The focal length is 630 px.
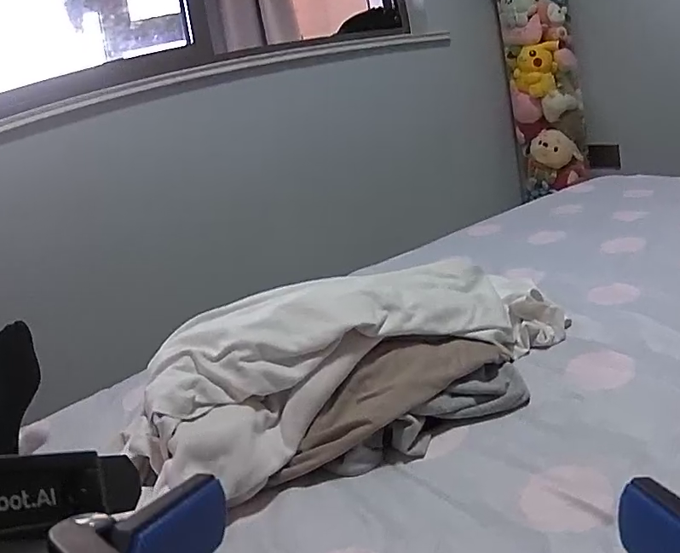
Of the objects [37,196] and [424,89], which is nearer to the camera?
[37,196]

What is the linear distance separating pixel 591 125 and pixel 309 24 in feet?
4.138

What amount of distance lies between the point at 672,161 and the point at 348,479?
2.123 metres

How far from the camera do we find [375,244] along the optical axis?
6.783ft

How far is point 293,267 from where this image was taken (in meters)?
1.888

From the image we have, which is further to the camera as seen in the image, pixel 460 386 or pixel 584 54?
pixel 584 54

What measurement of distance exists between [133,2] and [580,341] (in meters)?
1.769

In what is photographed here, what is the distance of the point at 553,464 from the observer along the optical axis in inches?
17.63

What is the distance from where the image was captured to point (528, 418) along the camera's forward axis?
0.517 metres

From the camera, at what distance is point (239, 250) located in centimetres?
178.0

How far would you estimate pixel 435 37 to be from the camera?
7.227 ft

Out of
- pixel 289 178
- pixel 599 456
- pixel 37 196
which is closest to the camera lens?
pixel 599 456

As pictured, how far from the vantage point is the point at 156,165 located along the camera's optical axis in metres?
1.616

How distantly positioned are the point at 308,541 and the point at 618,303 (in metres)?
0.471

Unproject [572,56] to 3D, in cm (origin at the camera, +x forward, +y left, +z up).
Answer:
(228.4, -89.2, 89.4)

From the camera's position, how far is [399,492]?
464mm

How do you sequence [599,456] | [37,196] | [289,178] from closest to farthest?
[599,456]
[37,196]
[289,178]

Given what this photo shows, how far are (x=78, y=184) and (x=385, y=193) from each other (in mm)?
1011

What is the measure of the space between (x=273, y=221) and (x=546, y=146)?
117.7 cm

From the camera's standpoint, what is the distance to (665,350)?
22.17 inches

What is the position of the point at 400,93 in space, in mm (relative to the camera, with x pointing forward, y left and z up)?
(2114, -197, 635)

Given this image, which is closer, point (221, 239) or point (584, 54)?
point (221, 239)

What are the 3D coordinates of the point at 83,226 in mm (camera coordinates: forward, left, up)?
(1507, 655, 134)
